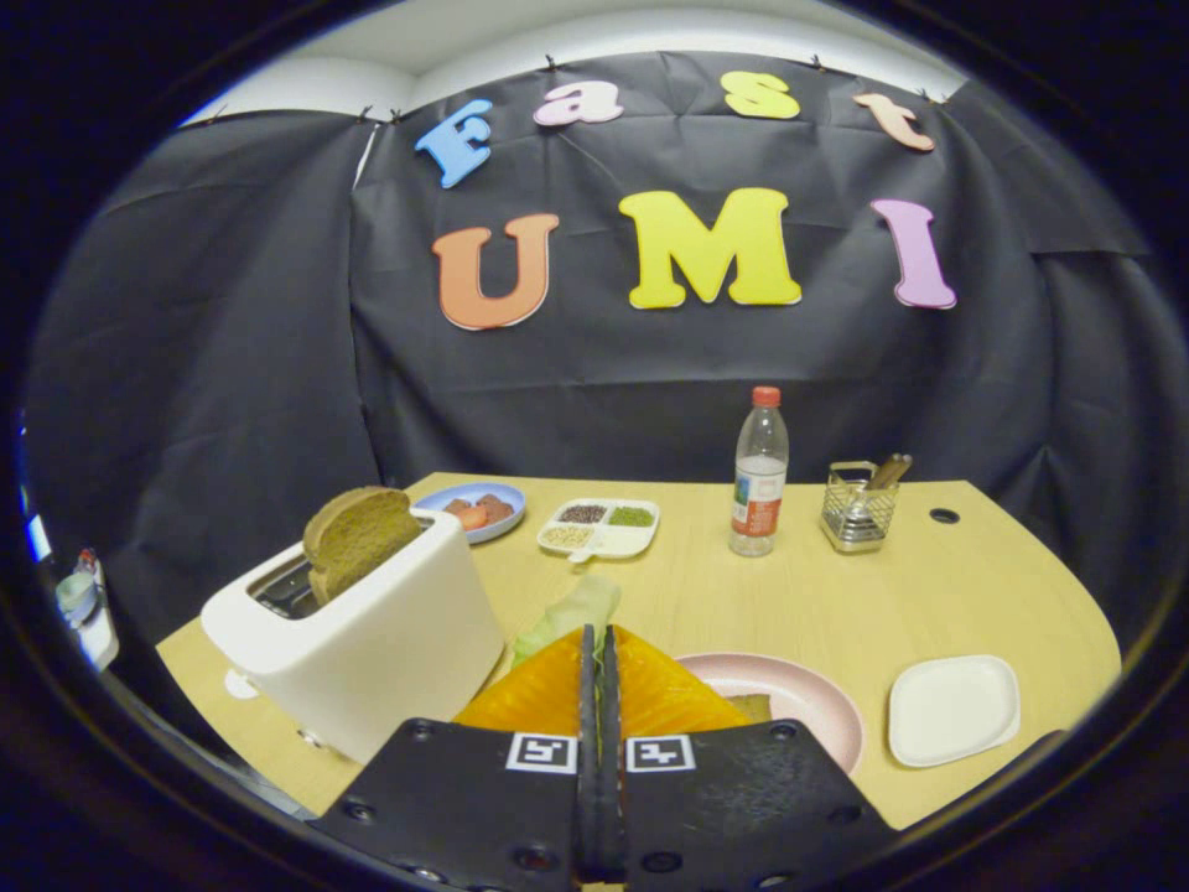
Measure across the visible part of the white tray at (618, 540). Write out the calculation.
Actual span ≈ 16.5 cm
Opposite edges: (539, 530), (655, 530)
Apparent span = 655 - 539 = 116 px
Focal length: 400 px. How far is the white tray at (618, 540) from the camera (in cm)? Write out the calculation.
Distance = focal length * actual span / apparent span = 400 * 16.5 / 116 = 56.9 cm
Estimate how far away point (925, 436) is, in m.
0.708
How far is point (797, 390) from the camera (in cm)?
75.1
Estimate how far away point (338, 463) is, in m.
0.839
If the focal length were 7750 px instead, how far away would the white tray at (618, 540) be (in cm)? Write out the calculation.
Distance = focal length * actual span / apparent span = 7750 * 16.5 / 116 = 1102.4 cm
